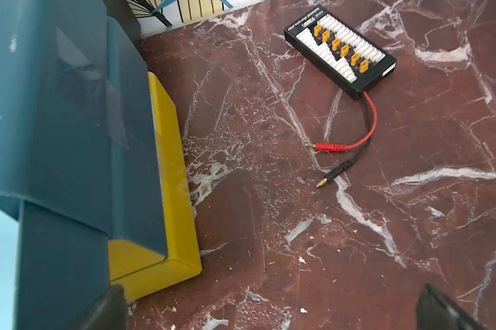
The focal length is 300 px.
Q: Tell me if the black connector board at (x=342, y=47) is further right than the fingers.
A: yep
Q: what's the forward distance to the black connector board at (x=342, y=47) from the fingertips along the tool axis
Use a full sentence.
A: The fingertips would come level with the black connector board at (x=342, y=47) after a forward move of 33.9cm.
